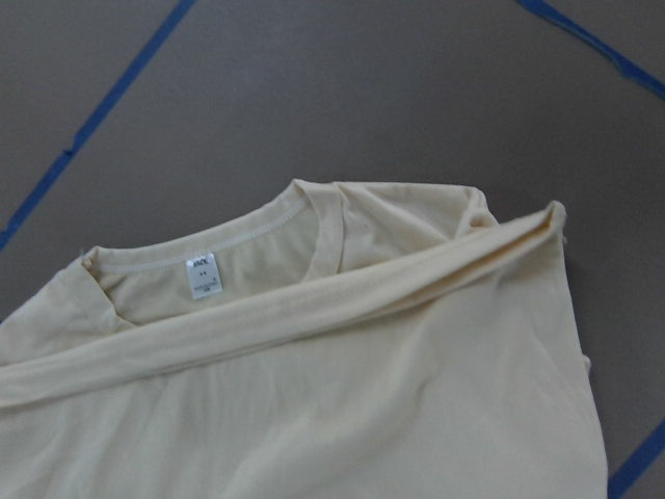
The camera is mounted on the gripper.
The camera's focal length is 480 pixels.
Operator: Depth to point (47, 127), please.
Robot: Approximately 34.6 centimeters
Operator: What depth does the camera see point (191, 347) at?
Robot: Approximately 30.9 centimeters
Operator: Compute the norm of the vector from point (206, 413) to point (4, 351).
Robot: Approximately 15.8 centimeters
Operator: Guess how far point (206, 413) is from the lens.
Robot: Approximately 30.4 centimeters
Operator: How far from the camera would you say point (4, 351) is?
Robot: Approximately 33.8 centimeters
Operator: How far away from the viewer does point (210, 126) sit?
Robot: Approximately 32.6 centimeters
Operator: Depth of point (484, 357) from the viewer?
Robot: Approximately 27.1 centimeters
